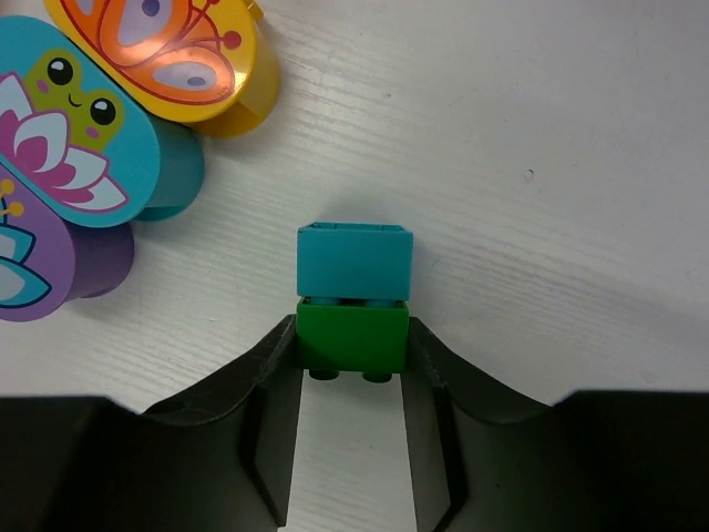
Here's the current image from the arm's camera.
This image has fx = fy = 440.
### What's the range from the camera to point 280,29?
~140 millimetres.

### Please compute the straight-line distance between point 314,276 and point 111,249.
~68 millimetres.

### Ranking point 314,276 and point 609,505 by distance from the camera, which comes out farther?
Point 314,276.

